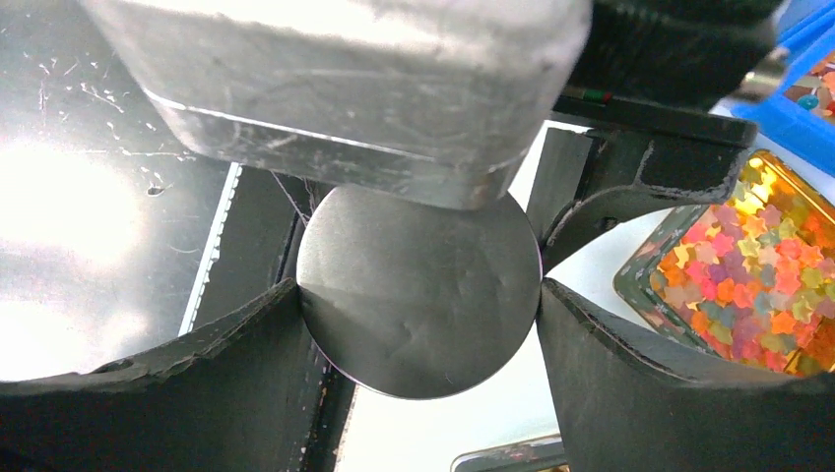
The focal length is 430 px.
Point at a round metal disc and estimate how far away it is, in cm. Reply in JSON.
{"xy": [418, 275], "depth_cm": 14.0}
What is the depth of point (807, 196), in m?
0.369
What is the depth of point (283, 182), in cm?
14.6
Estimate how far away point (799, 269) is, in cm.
39.2
